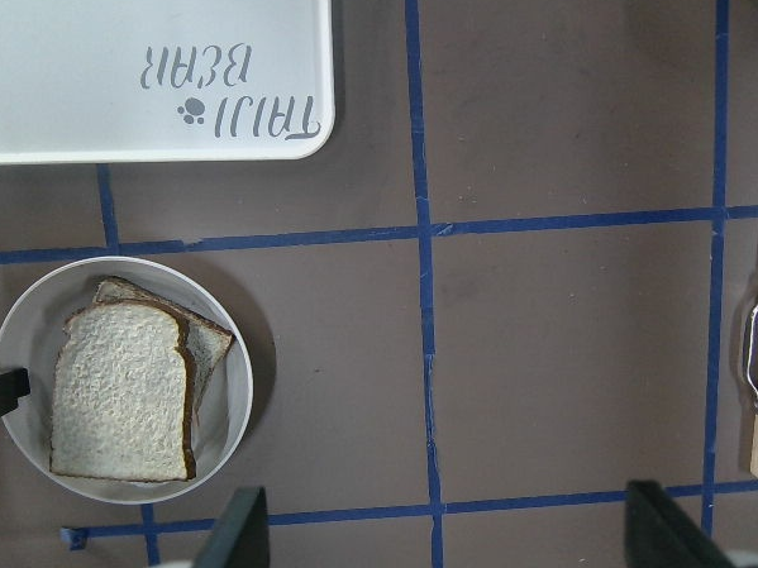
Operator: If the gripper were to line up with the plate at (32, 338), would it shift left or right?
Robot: Left!
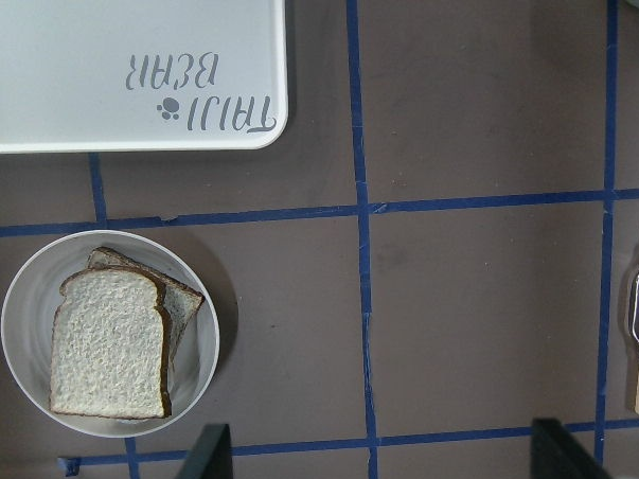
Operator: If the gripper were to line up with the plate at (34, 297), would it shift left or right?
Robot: Left!
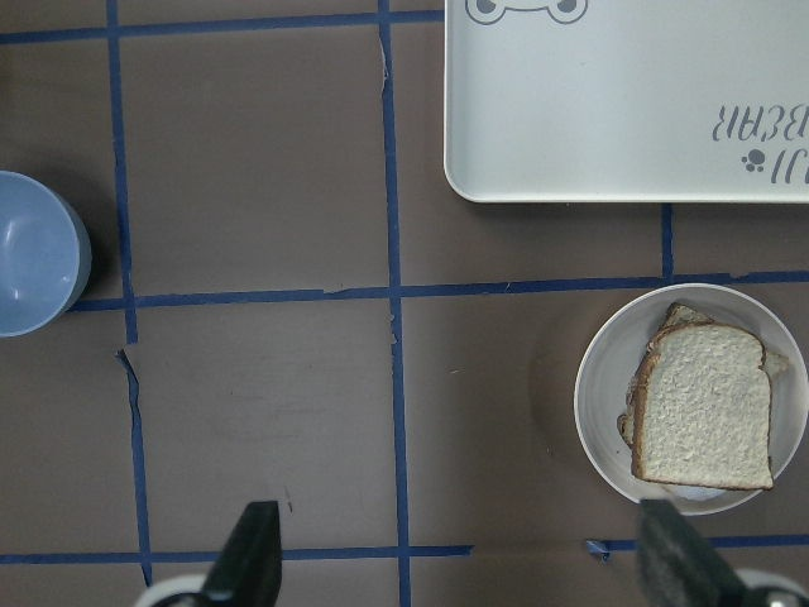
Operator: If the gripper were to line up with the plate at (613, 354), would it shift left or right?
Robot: Right!
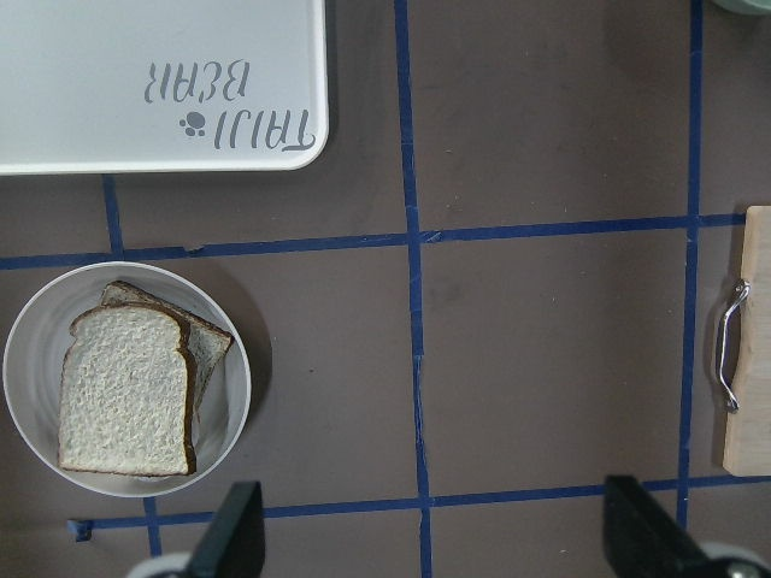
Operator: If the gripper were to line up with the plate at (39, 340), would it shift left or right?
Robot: Left!
